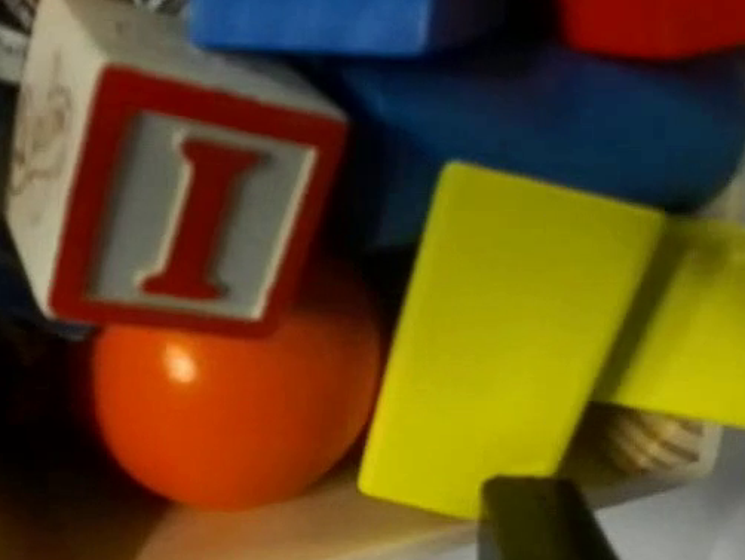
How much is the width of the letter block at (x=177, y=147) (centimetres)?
From the image, the width of the letter block at (x=177, y=147) is estimated at 3.7 centimetres.

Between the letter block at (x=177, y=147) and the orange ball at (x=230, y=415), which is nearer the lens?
In this photo, of the orange ball at (x=230, y=415) and the letter block at (x=177, y=147), the one closer to the camera is the letter block.

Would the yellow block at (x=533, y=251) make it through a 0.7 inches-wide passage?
Nope

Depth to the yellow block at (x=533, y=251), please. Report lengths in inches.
From the viewpoint of this photo, the yellow block at (x=533, y=251) is 5.6 inches away.

